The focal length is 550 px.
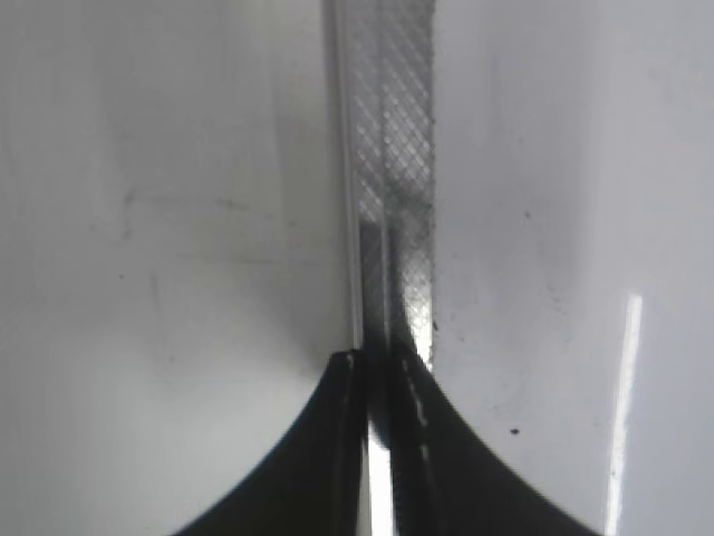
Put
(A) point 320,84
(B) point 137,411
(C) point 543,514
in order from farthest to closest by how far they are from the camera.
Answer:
1. (B) point 137,411
2. (A) point 320,84
3. (C) point 543,514

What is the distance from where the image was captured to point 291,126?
0.372 ft

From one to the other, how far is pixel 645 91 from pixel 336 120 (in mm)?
69

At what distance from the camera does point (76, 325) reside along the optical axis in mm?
127

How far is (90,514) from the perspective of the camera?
0.141 m

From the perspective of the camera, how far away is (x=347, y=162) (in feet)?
0.372

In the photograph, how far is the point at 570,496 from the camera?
0.492 ft

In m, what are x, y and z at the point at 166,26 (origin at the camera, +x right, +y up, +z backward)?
(-0.039, 0.045, -0.113)

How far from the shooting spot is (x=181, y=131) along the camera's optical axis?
11.8 centimetres

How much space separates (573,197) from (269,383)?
0.086 m

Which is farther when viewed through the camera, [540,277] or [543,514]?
[540,277]

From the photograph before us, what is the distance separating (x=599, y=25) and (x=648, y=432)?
0.103 metres

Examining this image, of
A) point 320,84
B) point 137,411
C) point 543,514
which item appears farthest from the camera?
point 137,411

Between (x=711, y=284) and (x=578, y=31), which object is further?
(x=711, y=284)

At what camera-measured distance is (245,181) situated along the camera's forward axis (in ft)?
0.386

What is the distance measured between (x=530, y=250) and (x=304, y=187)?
0.052 m

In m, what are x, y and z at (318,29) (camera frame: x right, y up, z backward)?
(-0.007, 0.043, -0.107)

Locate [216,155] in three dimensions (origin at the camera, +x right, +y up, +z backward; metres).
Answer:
(-0.030, 0.020, -0.117)

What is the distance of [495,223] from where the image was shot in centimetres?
12.0

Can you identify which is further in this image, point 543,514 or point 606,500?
point 606,500

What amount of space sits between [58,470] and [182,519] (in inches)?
1.32

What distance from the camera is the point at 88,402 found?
0.132 metres
